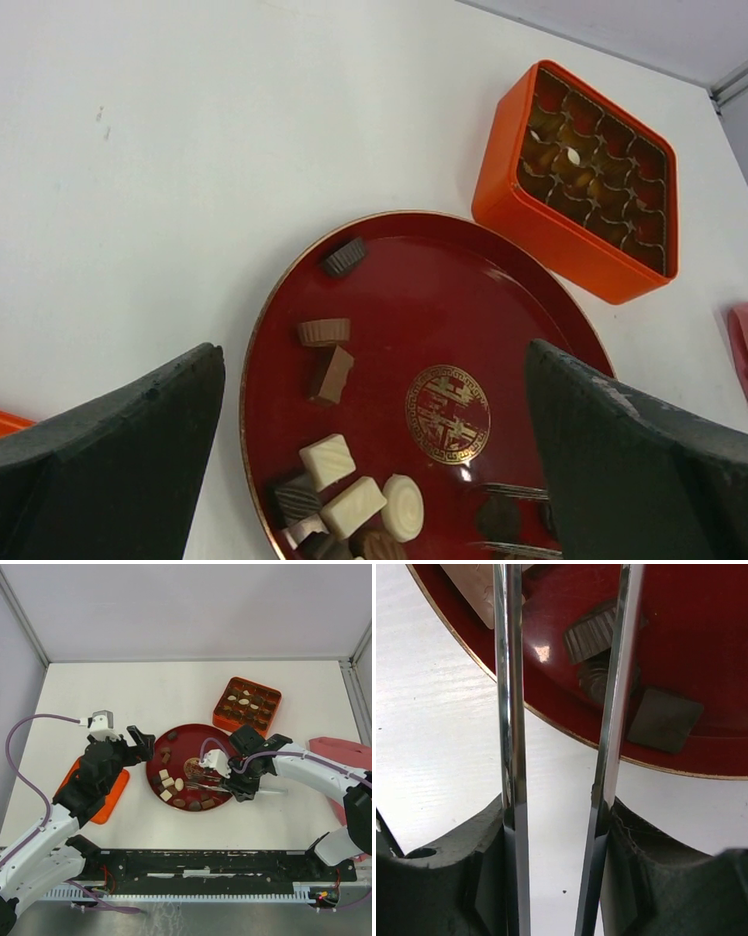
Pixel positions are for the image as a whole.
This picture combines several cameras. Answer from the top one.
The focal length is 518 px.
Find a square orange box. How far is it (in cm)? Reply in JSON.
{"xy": [557, 238], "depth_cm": 43.6}
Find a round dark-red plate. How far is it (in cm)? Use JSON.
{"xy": [426, 298], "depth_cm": 39.6}
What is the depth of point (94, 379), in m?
0.284
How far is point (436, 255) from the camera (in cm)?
41.5
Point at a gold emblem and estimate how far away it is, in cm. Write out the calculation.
Position in the image: (447, 414)
Edge pixels: (448, 365), (448, 464)
Size in pixels = 464 - 365 = 99 px
True size ≈ 6.9 cm
Distance = focal length × true size / size in pixels = 518 × 6.9 / 99 = 36.1 cm
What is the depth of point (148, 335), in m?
0.304
